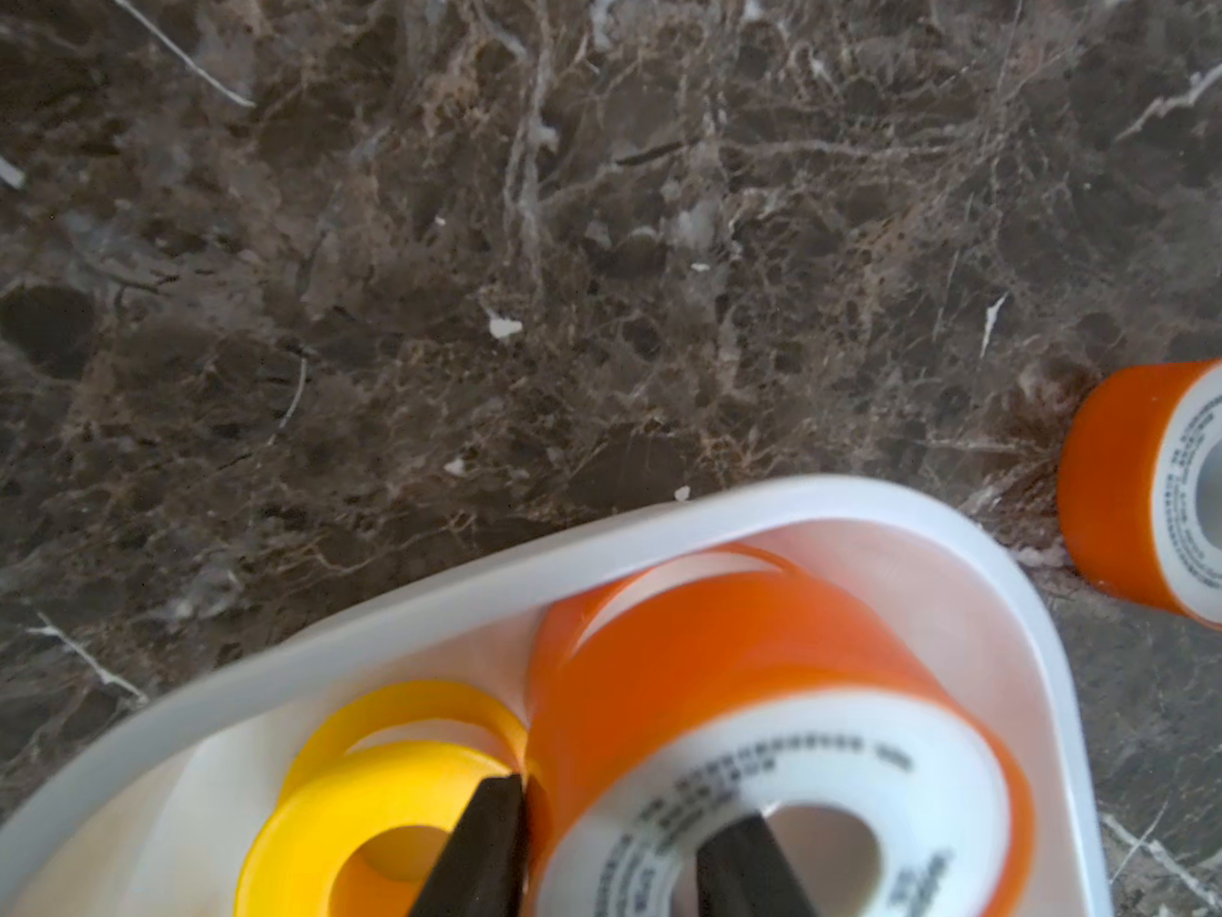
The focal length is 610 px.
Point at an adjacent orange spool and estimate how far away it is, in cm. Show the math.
Position in the image: (1200, 451)
Endpoints: (1196, 363), (1196, 619)
Span in the image = 619 − 363 = 256 px
True span ≈ 6.5 cm
Depth = focal length × true span ÷ span in the image = 610 × 6.5 ÷ 256 = 15.5 cm
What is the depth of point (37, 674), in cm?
12.0
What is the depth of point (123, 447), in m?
0.121
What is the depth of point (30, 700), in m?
0.119
